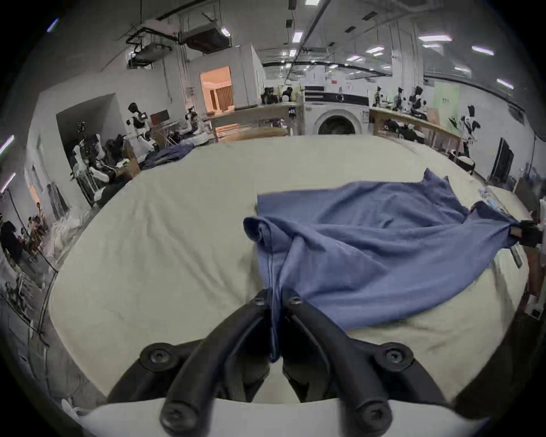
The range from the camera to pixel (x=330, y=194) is 32.6 cm.
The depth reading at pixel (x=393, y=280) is 15.9 cm.
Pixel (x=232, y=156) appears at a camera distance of 66.5 cm.
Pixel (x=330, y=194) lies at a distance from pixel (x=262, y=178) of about 21.9 cm.
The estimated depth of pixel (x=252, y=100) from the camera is 472.0 cm.
